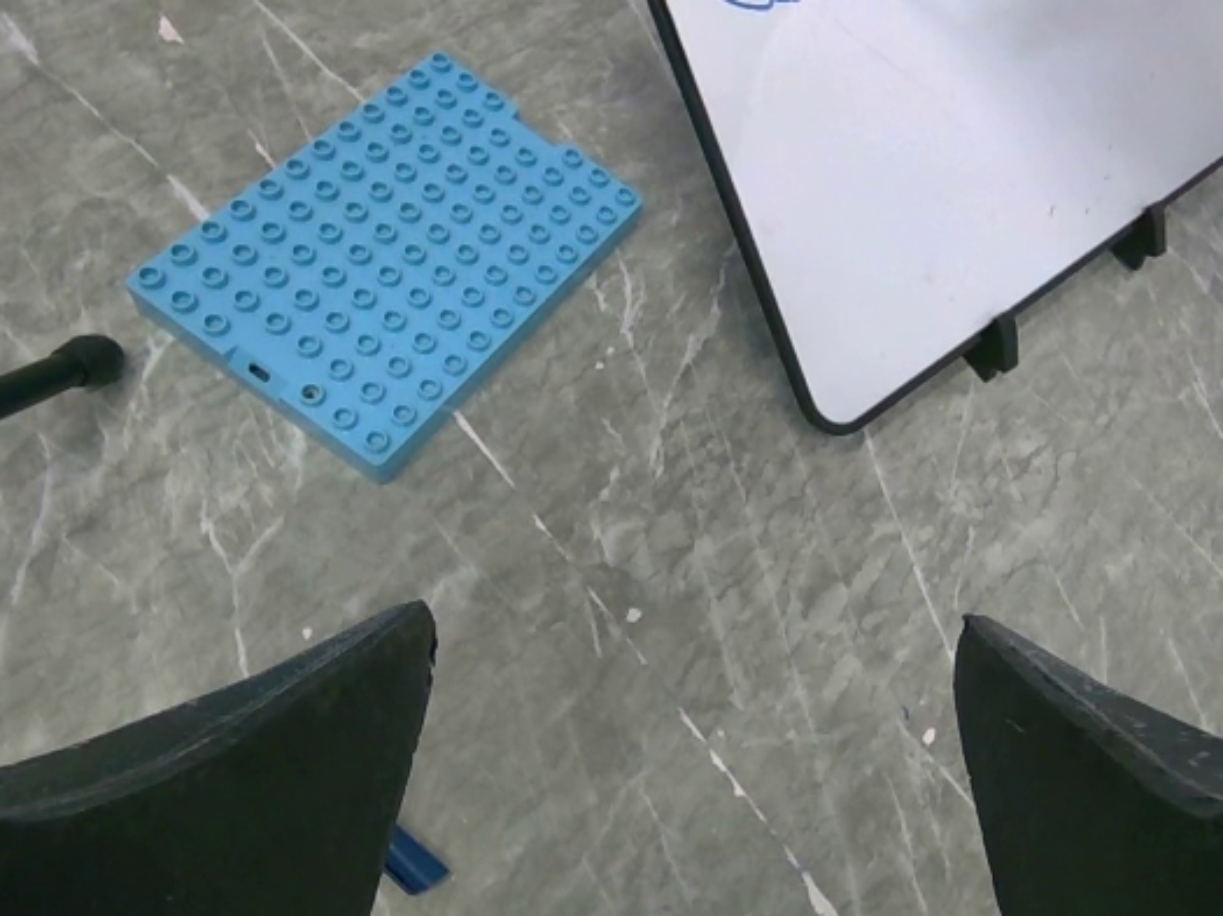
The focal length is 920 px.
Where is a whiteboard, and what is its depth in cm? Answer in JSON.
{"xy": [930, 131], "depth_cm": 42.7}
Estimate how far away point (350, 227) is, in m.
0.398
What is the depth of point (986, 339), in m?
0.479
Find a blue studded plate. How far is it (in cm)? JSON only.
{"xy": [371, 273], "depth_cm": 39.2}
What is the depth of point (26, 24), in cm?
41.0
